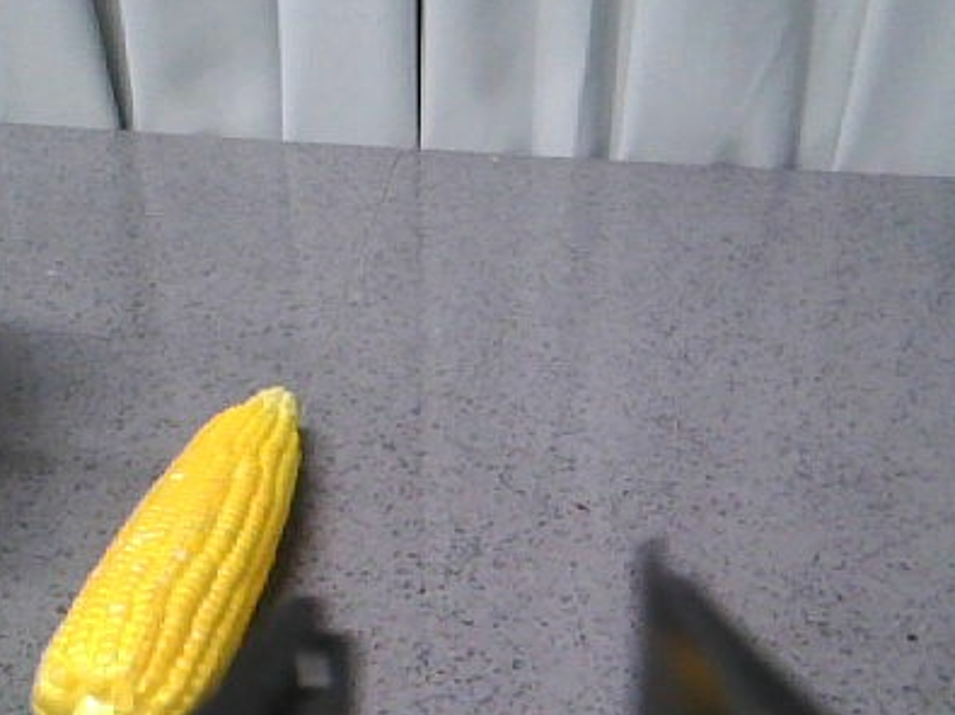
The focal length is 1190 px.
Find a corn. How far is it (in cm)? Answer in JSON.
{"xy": [148, 636], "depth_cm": 34.0}
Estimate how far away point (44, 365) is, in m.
0.542
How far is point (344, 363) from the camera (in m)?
0.551
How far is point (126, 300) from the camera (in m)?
0.595
